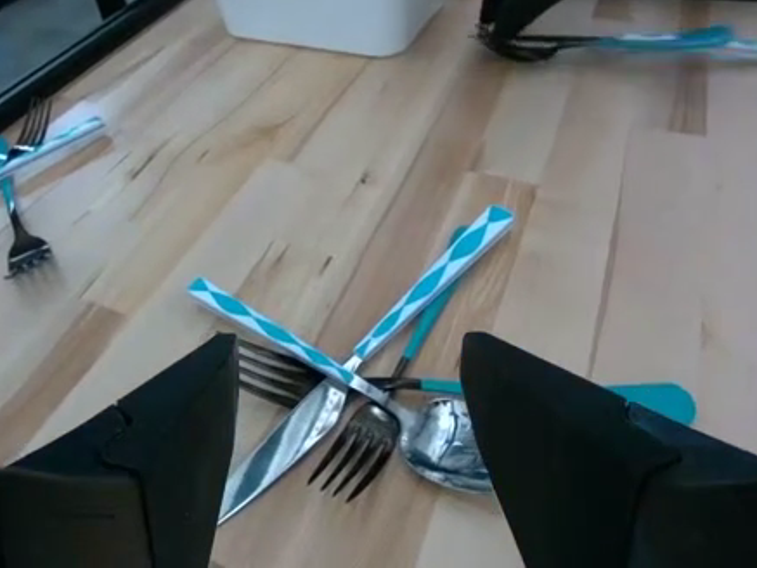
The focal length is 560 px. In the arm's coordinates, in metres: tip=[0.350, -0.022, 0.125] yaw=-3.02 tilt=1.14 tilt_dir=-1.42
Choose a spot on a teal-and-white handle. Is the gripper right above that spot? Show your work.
Teal-and-white handle: at (492, 224)
Going straight down, the gripper lands: below the image
Error right in the image ≈ 0.084 m
Error up in the image ≈ 0.162 m
Image right, in the arm's axes = (cos(yaw), sin(yaw)) = (cos(-3.02), sin(-3.02)) = (-0.993, -0.121)
Image up, in the arm's axes = (-sin(yaw), cos(yaw)) = (0.121, -0.993)
Move = error right × image right + error up × image up = 0.084 × (-0.993, -0.121) + 0.162 × (0.121, -0.993) = (-0.064, -0.171) m
New position = tip + move = (0.350, -0.022) + (-0.064, -0.171) = (0.286, -0.193) m
Distance to move = √((-0.064)² + (-0.171)²) = 0.183 m
Lined up (within 0.02 m)? 0.183 ≥ 0.02, so no
